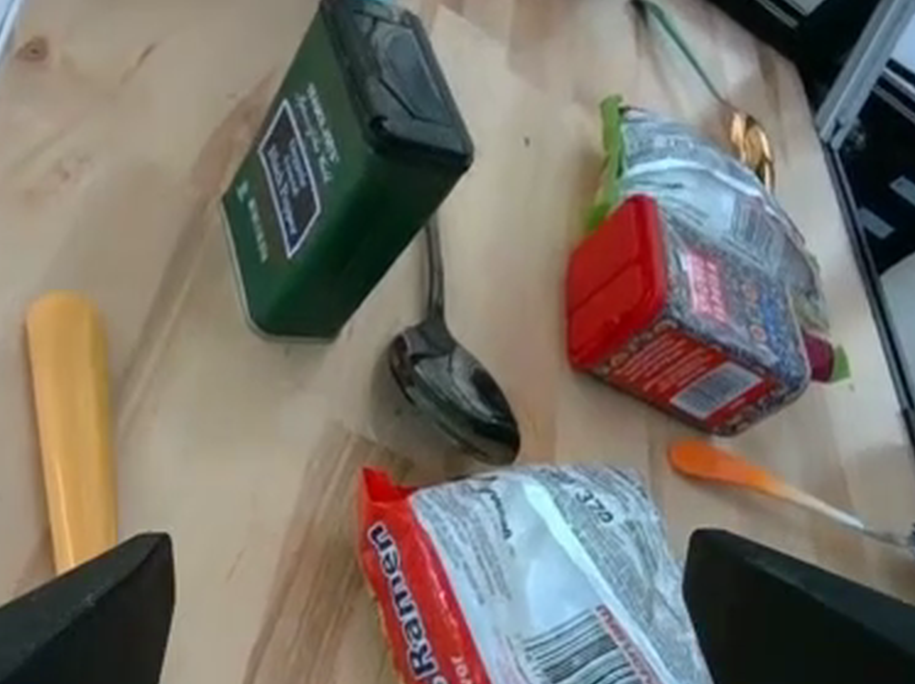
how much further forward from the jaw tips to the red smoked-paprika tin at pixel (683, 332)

184 millimeters

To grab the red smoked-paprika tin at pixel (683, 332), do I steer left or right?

Right

